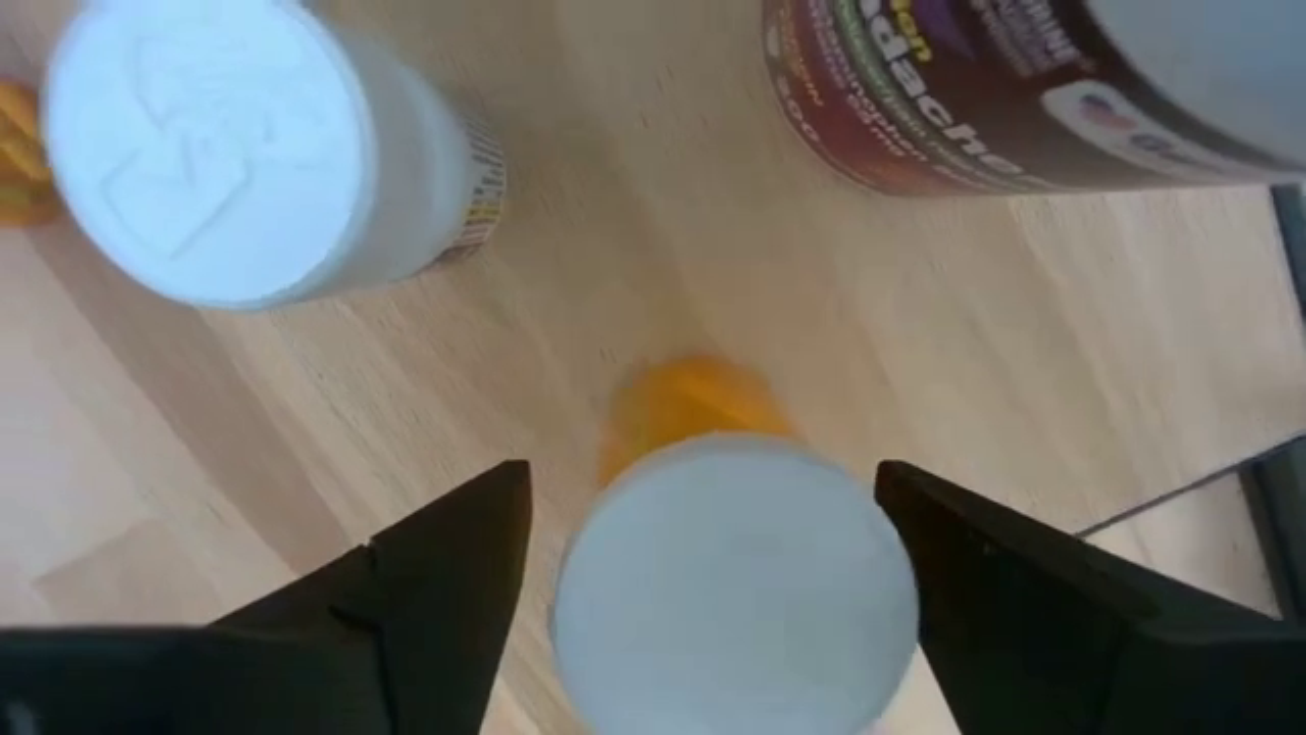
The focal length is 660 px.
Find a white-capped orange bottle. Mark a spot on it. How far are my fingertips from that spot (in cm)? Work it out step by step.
Where the fingertips would meet: pixel (711, 484), depth ≈ 10.9 cm
White-capped orange bottle: pixel (727, 593), depth ≈ 7.7 cm
Forward = object depth - fingertip depth = 7.7 - 10.9 = -3.2 cm
Right of the fingertips ≈ -0.1 cm
Down from the fingertips ≈ 0.7 cm
Straight-line distance = sqrt(forward^2 + right^2 + down^2) = sqrt((-3.2)^2 + (-0.1)^2 + 0.7^2) = 3.3 cm
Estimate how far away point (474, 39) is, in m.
0.13
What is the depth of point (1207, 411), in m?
0.15
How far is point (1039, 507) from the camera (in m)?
0.15
